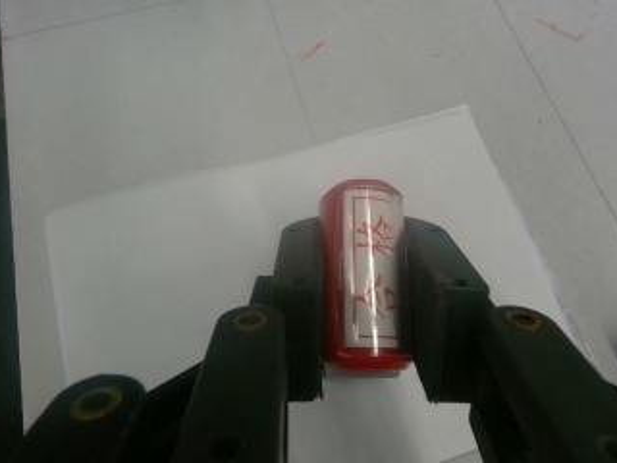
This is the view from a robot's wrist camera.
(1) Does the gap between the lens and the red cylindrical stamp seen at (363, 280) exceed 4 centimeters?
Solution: Yes.
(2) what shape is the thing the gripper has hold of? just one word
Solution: cylinder
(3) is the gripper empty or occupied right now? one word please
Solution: occupied
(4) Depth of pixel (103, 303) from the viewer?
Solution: 13.3 centimeters.
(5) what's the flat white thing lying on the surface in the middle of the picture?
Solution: it's a sheet of white paper.
